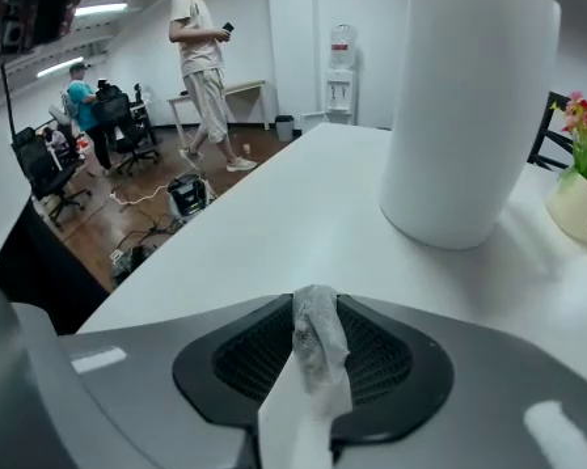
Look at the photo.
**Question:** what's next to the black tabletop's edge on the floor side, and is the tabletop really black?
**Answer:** No, the tabletop is white; dark equipment and cables are beside it.

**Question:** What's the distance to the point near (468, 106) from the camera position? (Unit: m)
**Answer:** The point near (468, 106) appears at a camera distance of 0.084 m.

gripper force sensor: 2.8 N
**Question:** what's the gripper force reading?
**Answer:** The gripper force sensor reads 2.8 N.

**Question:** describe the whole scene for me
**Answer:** A gripper is over a white tabletop with a large white cylinder and a pot of flowers on it. Behind the table is a room with a wooden-looking floor, office chairs, a water dispenser and some people. Cables and dark equipment are lying on the floor.

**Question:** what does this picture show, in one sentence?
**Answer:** A gripper's view across a table in an office-like room, with people and chairs in the background.

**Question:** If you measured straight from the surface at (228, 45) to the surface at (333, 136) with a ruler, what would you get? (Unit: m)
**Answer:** Between the surface at (228, 45) and the surface at (333, 136), the distance is 3.230 m.

